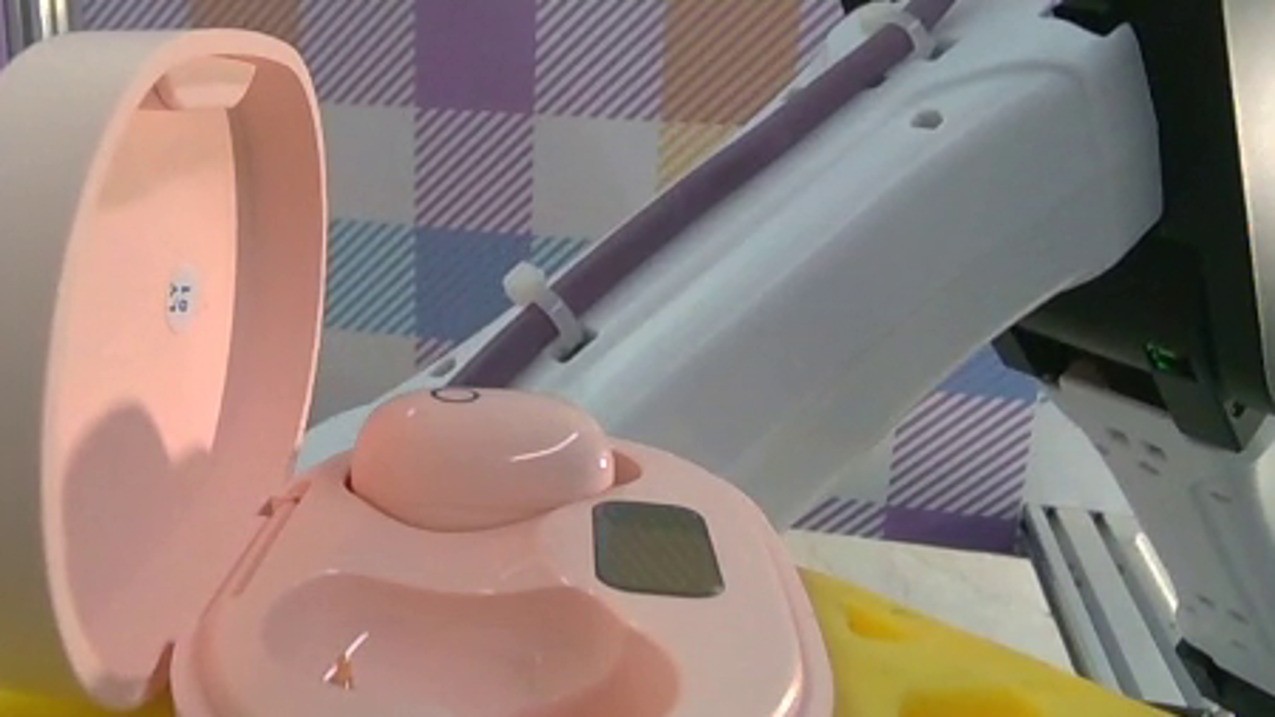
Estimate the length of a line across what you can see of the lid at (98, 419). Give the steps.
Physical span ≈ 3.8 cm
Edges: (68, 692), (141, 33)
Apparent span = √((141 - 68)² + (692 - 33)²) = 663 px
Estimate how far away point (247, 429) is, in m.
0.10
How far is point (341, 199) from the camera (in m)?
0.84
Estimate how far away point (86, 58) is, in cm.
6.6
